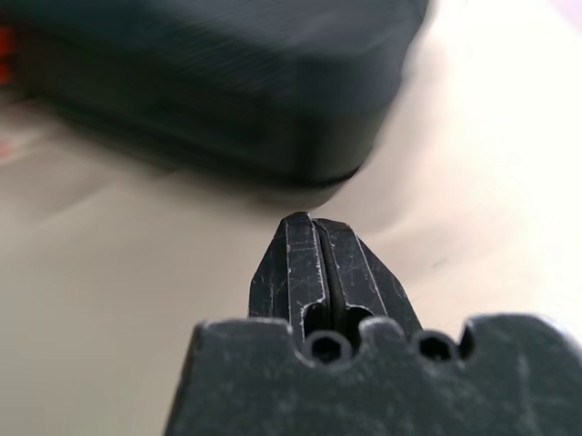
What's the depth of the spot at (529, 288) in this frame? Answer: ~5.7 inches
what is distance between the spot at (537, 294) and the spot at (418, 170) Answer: ~2.7 inches
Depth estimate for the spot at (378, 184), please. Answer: ~6.0 inches
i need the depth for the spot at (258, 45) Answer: ~4.1 inches
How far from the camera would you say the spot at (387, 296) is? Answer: ~2.6 inches
